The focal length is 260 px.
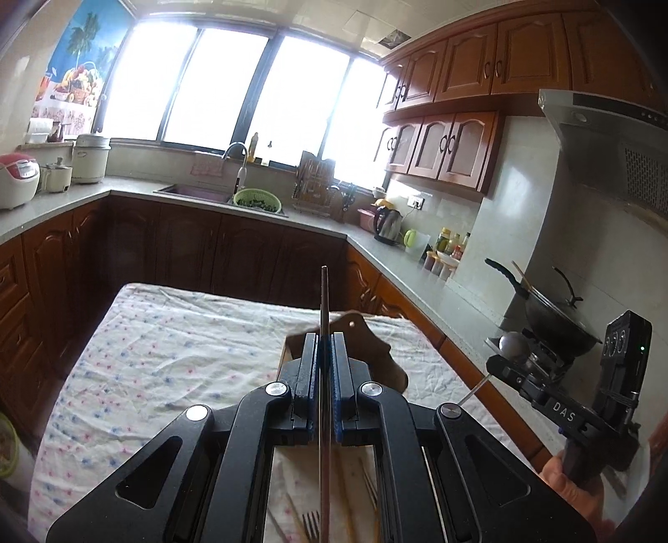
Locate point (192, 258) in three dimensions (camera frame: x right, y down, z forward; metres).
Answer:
(-0.719, -0.087, 1.314)

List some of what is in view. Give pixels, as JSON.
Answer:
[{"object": "thin dark metal chopstick", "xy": [324, 300]}]

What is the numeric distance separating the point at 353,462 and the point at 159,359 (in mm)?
333

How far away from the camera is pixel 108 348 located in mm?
304

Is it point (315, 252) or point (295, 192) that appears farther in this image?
point (295, 192)

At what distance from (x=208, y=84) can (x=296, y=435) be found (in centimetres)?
230.2

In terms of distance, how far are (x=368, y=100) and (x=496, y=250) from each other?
1.760 m

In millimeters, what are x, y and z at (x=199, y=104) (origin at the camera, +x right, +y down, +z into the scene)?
(-968, -1349, 1555)

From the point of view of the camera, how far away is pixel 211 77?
1478 millimetres

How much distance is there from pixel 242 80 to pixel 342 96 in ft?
2.773

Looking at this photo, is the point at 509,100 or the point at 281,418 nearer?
the point at 281,418

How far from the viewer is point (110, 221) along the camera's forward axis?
107.0cm

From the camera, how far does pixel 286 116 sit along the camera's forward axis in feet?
5.833

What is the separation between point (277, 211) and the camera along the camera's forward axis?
5.027 ft

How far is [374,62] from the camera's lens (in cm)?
165.5

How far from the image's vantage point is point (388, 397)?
7.2 centimetres

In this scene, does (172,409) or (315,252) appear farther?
(315,252)

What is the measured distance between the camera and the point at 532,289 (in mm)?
605
